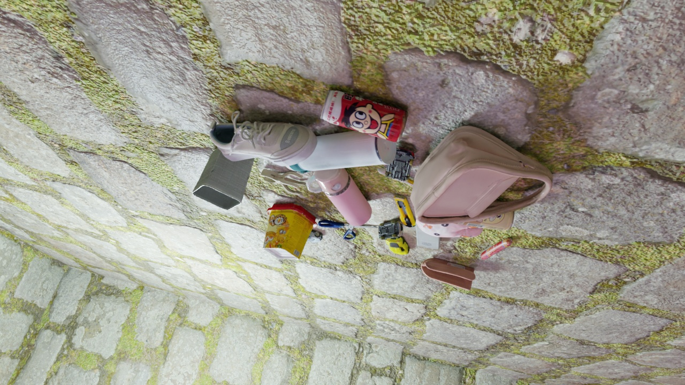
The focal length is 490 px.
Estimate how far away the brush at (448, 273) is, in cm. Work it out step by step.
Edges: (421, 264), (474, 279)
Real span parallel to the image plane ~ 15.2 cm
Span in the image = sqrt((474 - 421)**2 + (279 - 264)**2) = 55 px
Distance from the camera = focal length * real span / span in the image = 490 * 15.2 / 55 = 135.4 cm
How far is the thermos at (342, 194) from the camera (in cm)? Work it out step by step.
Edges: (313, 171), (369, 218)
Real span parallel to the image plane ~ 15.7 cm
Span in the image = sqrt((369 - 313)**2 + (218 - 171)**2) = 73 px
Distance from the camera = focal length * real span / span in the image = 490 * 15.7 / 73 = 105.4 cm
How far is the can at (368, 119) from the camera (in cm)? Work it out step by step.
Edges: (324, 103), (404, 126)
Real span parallel to the image plane ~ 13.4 cm
Span in the image = sqrt((404 - 324)**2 + (126 - 103)**2) = 83 px
Distance from the camera = focal length * real span / span in the image = 490 * 13.4 / 83 = 79.1 cm
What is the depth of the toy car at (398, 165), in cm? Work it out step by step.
Edges: (402, 149), (397, 180)
Real span parallel to the image plane ~ 5.8 cm
Span in the image = sqrt((402 - 397)**2 + (180 - 149)**2) = 31 px
Distance from the camera = focal length * real span / span in the image = 490 * 5.8 / 31 = 91.7 cm
